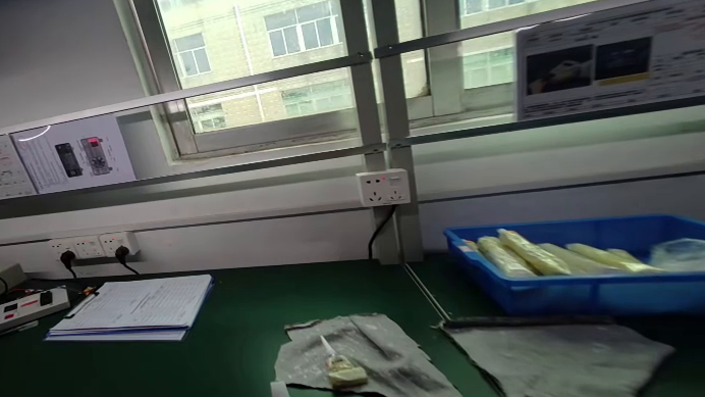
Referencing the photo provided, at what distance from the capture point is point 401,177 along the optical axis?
2.222ft

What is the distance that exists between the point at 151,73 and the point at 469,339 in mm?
927

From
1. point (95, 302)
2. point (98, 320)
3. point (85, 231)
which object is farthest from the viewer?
point (85, 231)

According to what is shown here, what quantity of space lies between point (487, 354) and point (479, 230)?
322 millimetres

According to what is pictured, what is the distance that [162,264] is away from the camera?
0.779 meters

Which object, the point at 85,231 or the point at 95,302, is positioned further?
the point at 85,231

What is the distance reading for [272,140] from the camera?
79.3 cm

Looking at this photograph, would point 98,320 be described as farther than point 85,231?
No

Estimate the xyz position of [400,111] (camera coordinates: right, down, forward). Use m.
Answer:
(0.084, -0.221, 0.682)

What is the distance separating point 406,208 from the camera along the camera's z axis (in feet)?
2.447

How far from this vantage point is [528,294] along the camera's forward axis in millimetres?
584

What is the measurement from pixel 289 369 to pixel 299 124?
69.4cm

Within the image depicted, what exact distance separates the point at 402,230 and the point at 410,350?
34.3 cm

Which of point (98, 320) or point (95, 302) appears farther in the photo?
point (95, 302)

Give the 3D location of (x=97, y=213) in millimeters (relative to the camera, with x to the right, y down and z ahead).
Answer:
(-673, 57, 699)

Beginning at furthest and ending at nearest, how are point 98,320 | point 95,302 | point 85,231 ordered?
point 85,231, point 95,302, point 98,320

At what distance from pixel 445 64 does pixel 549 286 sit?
0.574 metres

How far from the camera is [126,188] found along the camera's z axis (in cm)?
66.0

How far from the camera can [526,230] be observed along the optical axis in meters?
0.785

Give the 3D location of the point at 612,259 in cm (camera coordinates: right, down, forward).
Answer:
(39.3, 13.0, 70.8)

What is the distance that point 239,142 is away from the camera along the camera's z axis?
0.788 m

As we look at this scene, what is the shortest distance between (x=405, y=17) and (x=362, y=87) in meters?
0.323

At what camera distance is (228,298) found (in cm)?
97.8
